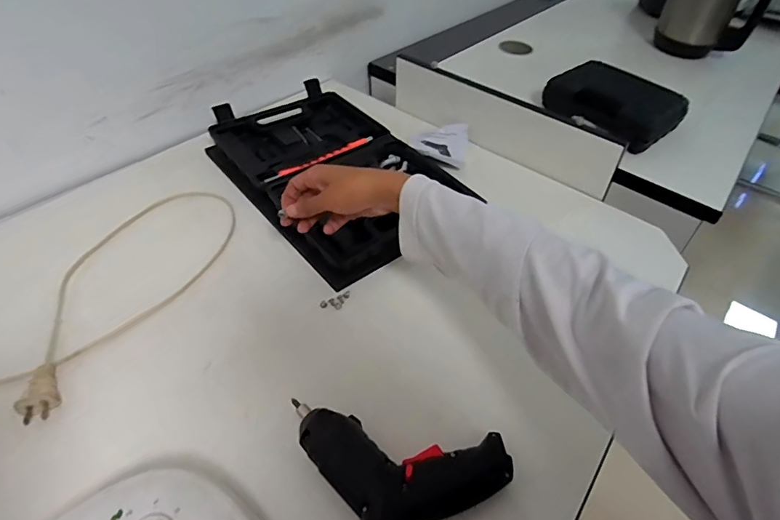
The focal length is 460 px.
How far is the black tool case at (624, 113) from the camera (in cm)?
82.7
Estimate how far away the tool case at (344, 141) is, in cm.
64.2
